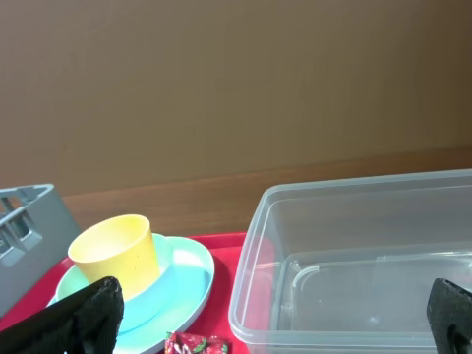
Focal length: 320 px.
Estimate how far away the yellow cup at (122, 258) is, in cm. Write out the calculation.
Actual span ≈ 8.5 cm
Edges: (99, 223), (143, 290)
Span in the image = sqrt((143 - 99)^2 + (290 - 223)^2) = 80 px
Distance from the camera = focal length * actual span / span in the image = 320 * 8.5 / 80 = 34.0 cm
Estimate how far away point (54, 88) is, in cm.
57.8
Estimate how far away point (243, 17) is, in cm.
51.4
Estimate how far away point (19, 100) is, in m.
0.592
